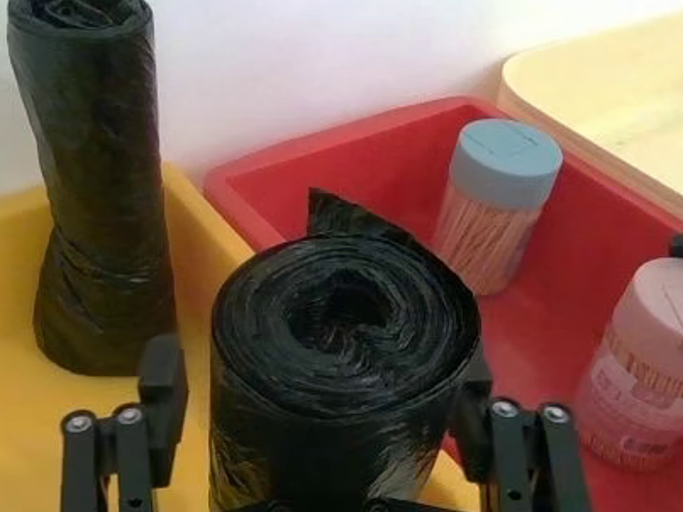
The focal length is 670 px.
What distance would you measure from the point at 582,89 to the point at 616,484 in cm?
31.1

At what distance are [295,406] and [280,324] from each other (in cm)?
1.8

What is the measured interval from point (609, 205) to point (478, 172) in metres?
0.069

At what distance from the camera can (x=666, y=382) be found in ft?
0.862

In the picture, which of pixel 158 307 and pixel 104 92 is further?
pixel 158 307

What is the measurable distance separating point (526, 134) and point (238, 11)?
153 millimetres

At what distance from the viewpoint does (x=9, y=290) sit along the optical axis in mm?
289

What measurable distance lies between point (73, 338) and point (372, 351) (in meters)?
0.197

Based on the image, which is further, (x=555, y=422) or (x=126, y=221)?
(x=126, y=221)

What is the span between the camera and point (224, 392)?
12.7cm

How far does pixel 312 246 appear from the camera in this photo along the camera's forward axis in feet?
0.463

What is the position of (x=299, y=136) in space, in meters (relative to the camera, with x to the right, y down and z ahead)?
(-0.023, -0.064, 0.361)

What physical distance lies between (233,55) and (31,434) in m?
0.190

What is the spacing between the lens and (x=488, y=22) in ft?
1.354

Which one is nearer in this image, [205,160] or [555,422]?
[555,422]

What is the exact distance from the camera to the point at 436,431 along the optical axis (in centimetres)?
13.1

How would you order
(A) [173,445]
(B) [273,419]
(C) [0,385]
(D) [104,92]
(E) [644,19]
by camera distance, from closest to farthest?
(B) [273,419], (A) [173,445], (D) [104,92], (C) [0,385], (E) [644,19]

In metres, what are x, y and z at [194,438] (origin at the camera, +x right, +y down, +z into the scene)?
(-0.062, 0.076, 0.272)

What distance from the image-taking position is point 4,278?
285mm

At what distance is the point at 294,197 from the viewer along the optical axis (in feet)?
1.157

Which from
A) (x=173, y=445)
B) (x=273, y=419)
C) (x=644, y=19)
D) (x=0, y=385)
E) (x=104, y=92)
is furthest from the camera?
(x=644, y=19)

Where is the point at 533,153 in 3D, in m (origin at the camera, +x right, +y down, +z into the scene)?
(0.092, -0.049, 0.334)

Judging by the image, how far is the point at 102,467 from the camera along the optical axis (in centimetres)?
13.9
